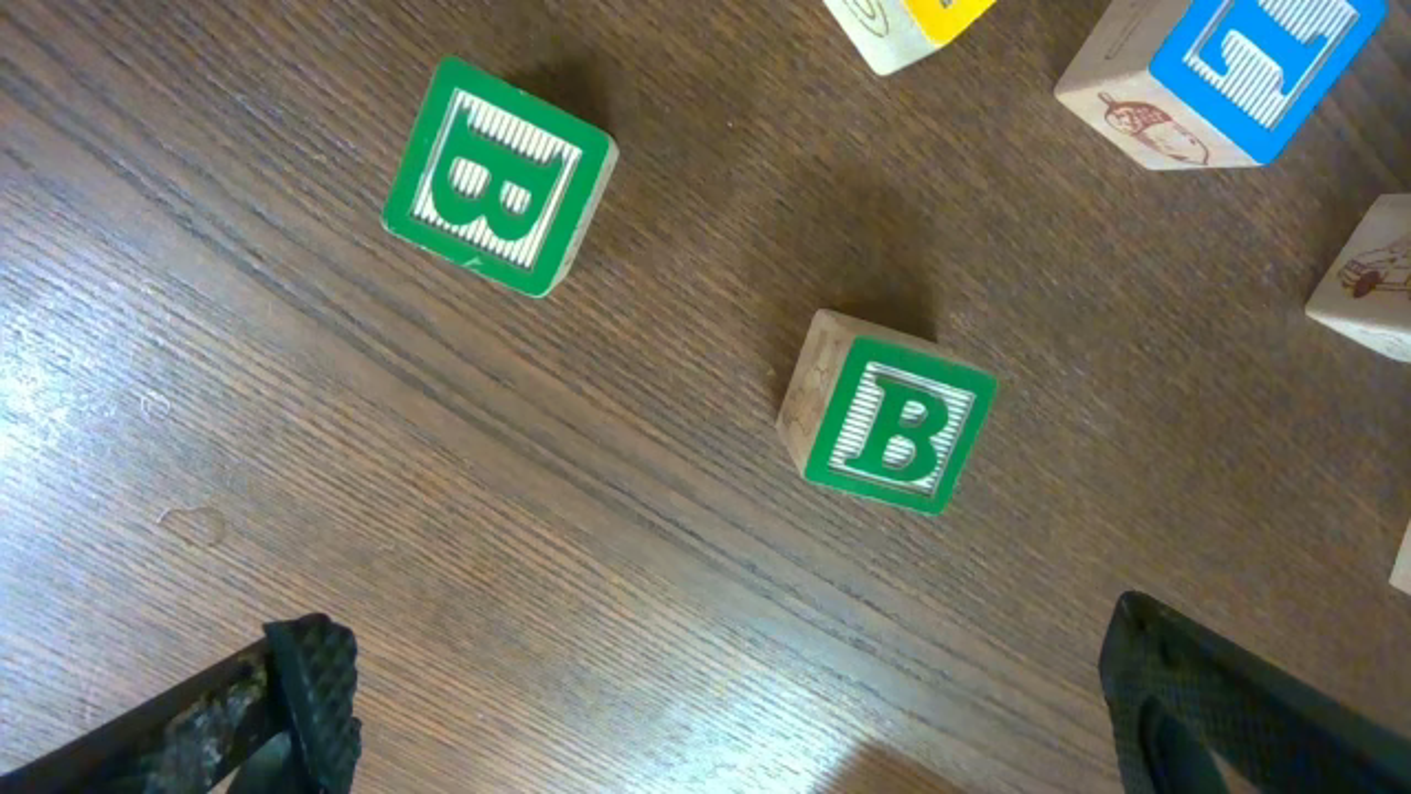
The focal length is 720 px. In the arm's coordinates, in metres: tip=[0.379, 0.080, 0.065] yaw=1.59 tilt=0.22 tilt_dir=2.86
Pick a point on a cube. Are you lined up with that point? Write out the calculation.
Cube: at (1198, 80)
Going straight down, the gripper lands at: (684, 466)
Error right in the picture: about 0.087 m
Error up in the picture: about 0.080 m
Picture right, in the arm's axes = (cos(yaw), sin(yaw)) = (cos(1.59), sin(1.59)) = (-0.019, 1.000)
Picture up, in the arm's axes = (-sin(yaw), cos(yaw)) = (-1.000, -0.019)
Move = error right * picture right + error up * picture up = 0.087 * (-0.019, 1.000) + 0.080 * (-1.000, -0.019) = (-0.082, 0.085) m
Goal = tip + move = (0.379, 0.080) + (-0.082, 0.085) = (0.297, 0.165) m
Length of the move = sqrt((-0.082)^2 + 0.085^2) = 0.118 m
Lined up (within 0.02 m)? 0.118 >= 0.02, so no
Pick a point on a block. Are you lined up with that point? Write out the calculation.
Block: at (508, 164)
Going straight down, the gripper lands at: (684, 466)
Error right in the picture: about -0.030 m
Error up in the picture: about 0.065 m
Picture right, in the arm's axes = (cos(yaw), sin(yaw)) = (cos(1.59), sin(1.59)) = (-0.019, 1.000)
Picture up, in the arm's axes = (-sin(yaw), cos(yaw)) = (-1.000, -0.019)
Move = error right * picture right + error up * picture up = -0.030 * (-0.019, 1.000) + 0.065 * (-1.000, -0.019) = (-0.064, -0.031) m
Goal = tip + move = (0.379, 0.080) + (-0.064, -0.031) = (0.315, 0.049) m
Length of the move = sqrt((-0.064)^2 + (-0.031)^2) = 0.071 m
Lined up (within 0.02 m)? 0.071 >= 0.02, so no
